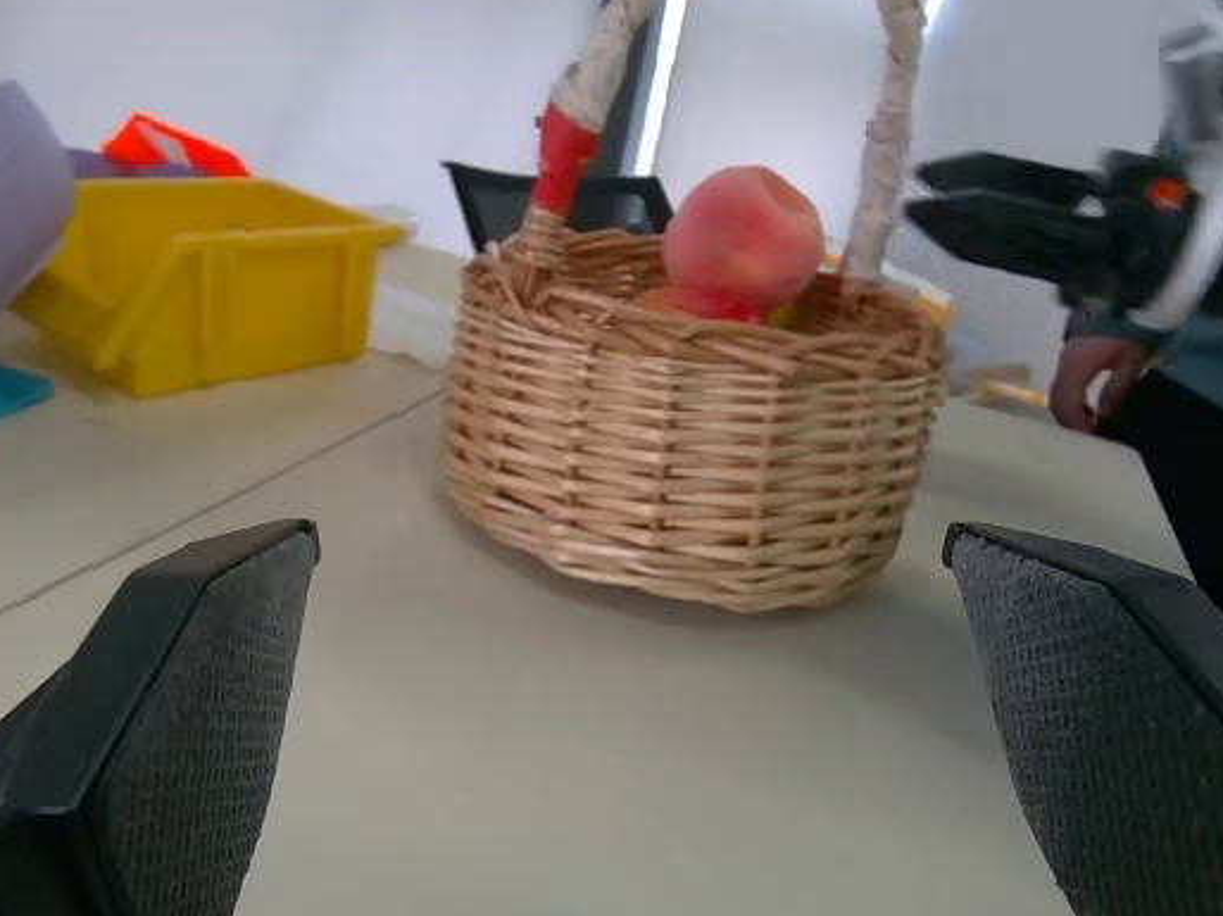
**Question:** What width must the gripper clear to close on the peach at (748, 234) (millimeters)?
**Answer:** Best guess: 63 millimeters.

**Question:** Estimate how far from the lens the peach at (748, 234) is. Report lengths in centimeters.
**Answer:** The camera is 38.1 centimeters from the peach at (748, 234).

